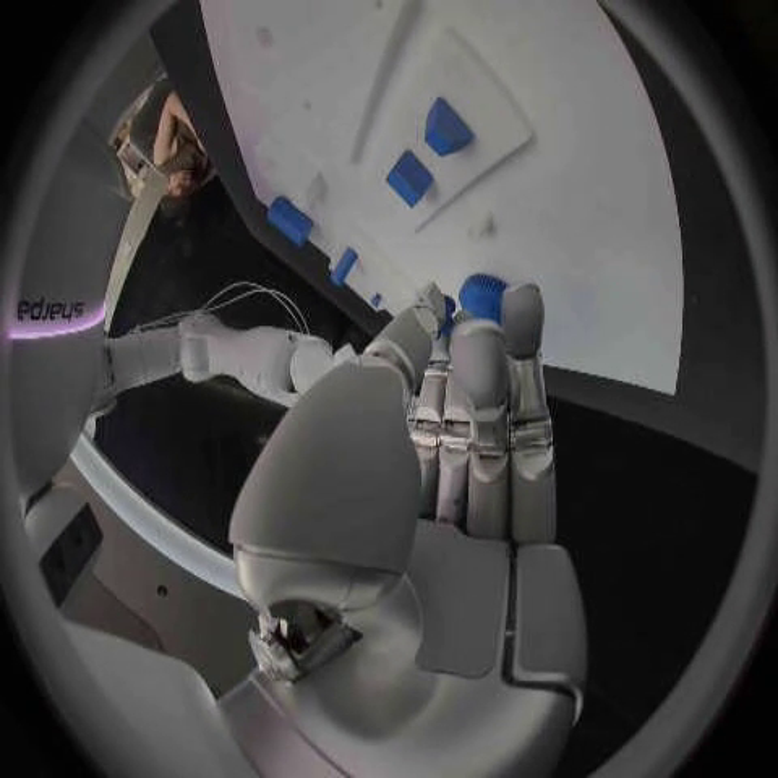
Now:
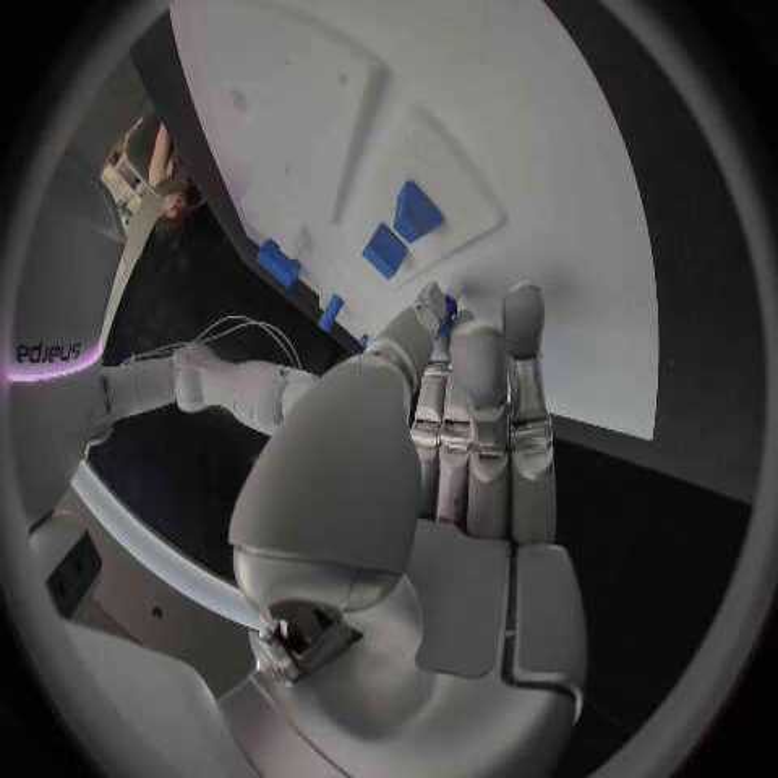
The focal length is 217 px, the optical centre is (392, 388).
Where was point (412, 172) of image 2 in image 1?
[442, 90]
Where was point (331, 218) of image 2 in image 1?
[351, 152]
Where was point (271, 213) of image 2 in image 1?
[286, 157]
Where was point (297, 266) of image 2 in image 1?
[309, 222]
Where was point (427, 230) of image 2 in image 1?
[456, 147]
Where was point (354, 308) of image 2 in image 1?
[367, 263]
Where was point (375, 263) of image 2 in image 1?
[398, 189]
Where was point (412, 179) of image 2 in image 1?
[442, 96]
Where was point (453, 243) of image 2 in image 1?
[480, 166]
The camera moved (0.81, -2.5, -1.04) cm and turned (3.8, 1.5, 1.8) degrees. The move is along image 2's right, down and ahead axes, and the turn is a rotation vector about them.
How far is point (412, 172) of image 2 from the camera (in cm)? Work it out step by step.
Same point in image 1: (442, 90)
Lens distortion: too large to triangulate
Estimated depth ≈ 7.7 cm
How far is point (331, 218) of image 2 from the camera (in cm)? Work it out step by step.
Same point in image 1: (351, 152)
Lens distortion: too large to triangulate
Estimated depth ≈ 13.4 cm
